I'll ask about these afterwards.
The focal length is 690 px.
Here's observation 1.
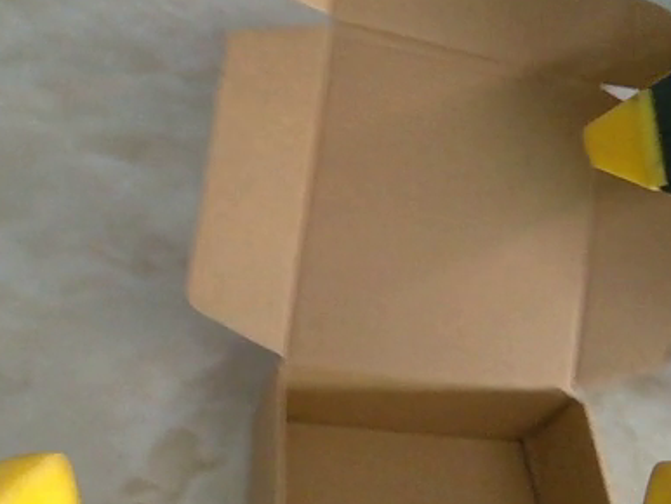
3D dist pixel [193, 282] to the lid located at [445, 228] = 117 mm
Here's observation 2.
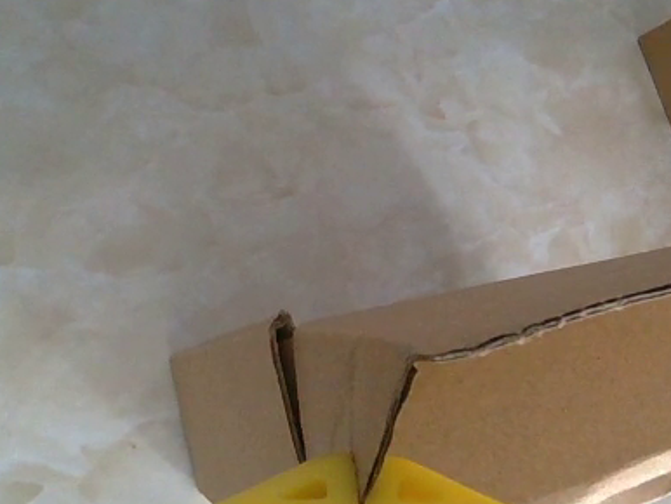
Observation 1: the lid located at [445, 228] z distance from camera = 316 mm
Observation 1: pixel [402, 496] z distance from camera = 323 mm
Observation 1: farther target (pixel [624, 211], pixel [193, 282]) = Pixel [624, 211]
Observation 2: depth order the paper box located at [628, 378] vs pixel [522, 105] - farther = Pixel [522, 105]
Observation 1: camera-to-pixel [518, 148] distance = 325 mm
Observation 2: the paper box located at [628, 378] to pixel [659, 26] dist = 296 mm
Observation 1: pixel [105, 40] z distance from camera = 462 mm
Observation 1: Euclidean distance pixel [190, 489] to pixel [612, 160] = 221 mm
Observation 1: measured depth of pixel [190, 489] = 301 mm
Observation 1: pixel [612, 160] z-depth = 244 mm
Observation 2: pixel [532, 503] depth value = 128 mm
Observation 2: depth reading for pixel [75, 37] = 264 mm
